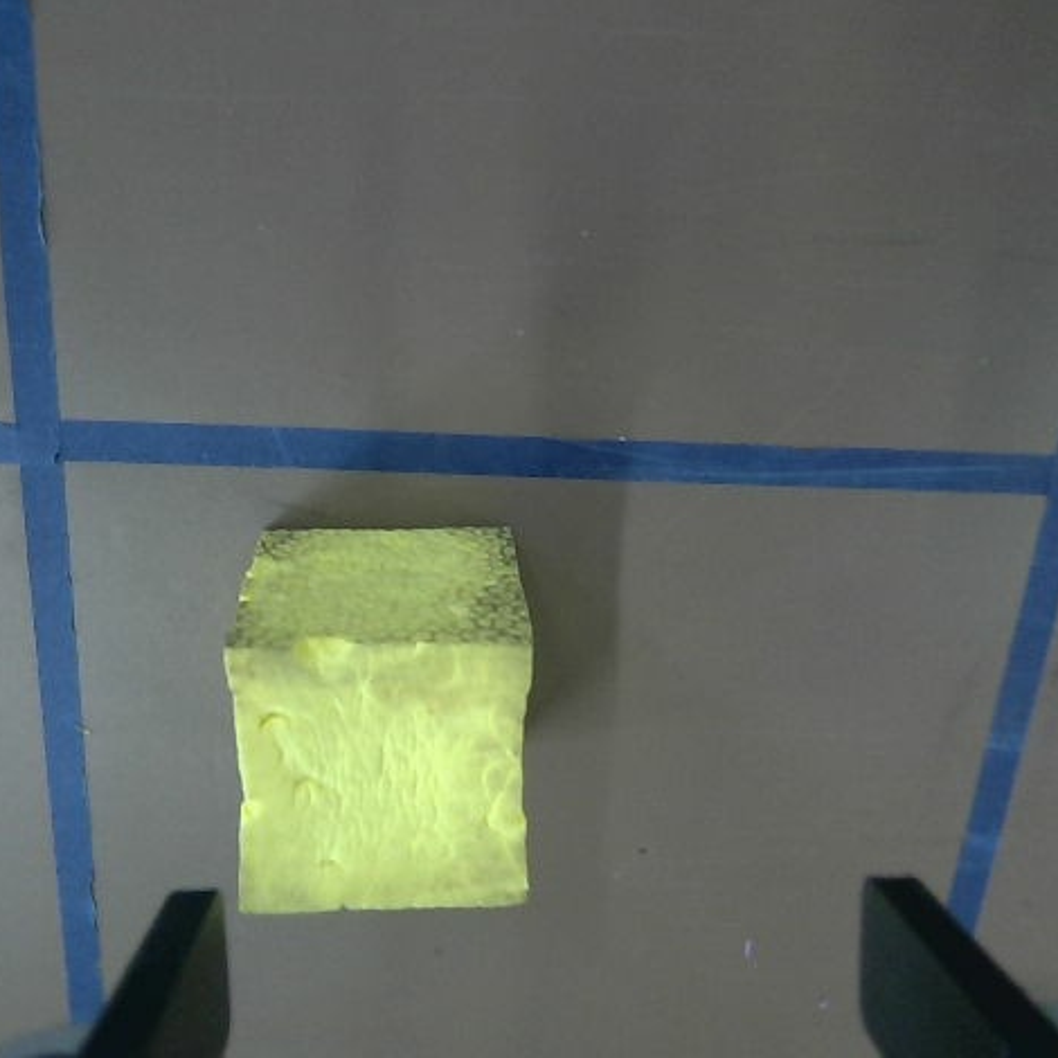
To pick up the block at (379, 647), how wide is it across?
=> 5.5 centimetres
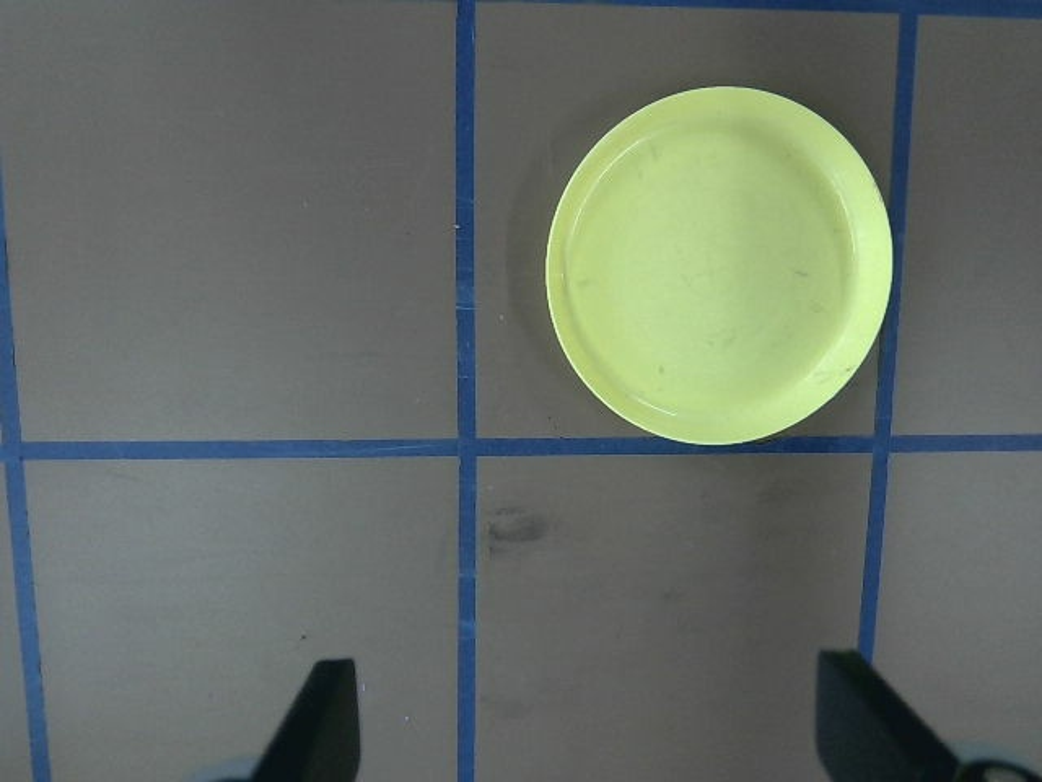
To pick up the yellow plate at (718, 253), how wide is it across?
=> 18.5 centimetres
